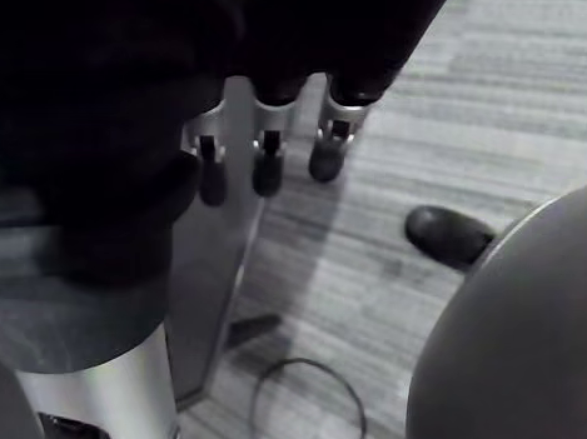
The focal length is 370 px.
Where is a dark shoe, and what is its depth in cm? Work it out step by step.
Pixel: (454, 239)
Edges: (437, 260), (456, 213)
Size in pixels = sqrt((456 - 437)^2 + (260 - 213)^2) = 51 px
True size: about 7.1 cm
Distance from the camera = focal length * true size / size in pixels = 370 * 7.1 / 51 = 51.5 cm
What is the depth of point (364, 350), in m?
0.580
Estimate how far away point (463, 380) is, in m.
0.153
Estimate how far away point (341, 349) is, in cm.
59.9
